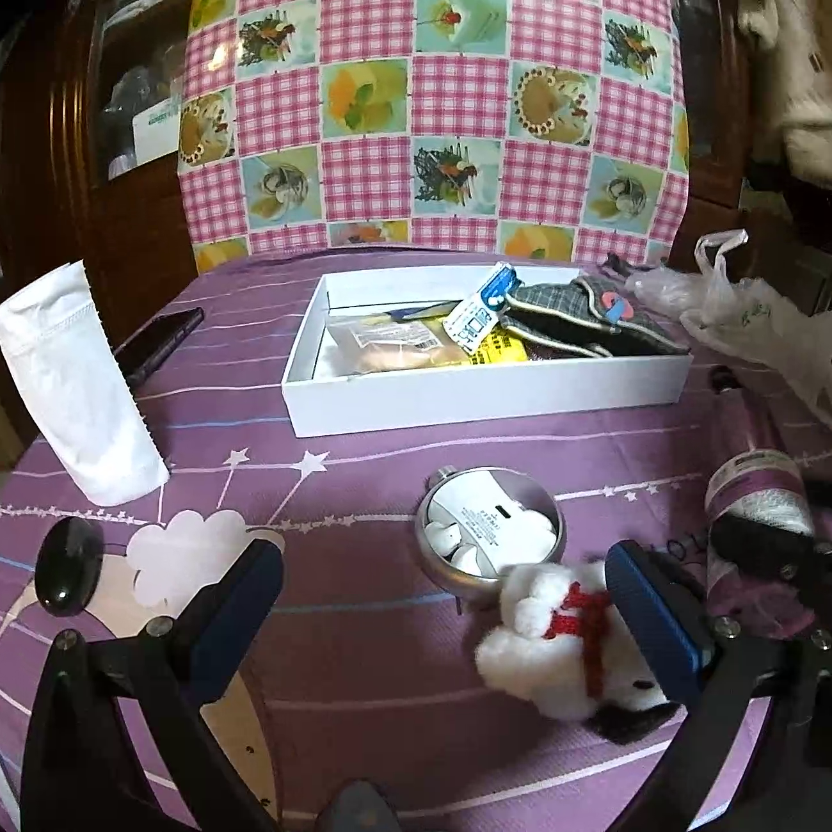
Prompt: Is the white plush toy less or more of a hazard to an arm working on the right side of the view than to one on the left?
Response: More.

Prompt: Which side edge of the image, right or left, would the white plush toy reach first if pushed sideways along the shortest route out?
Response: Right.

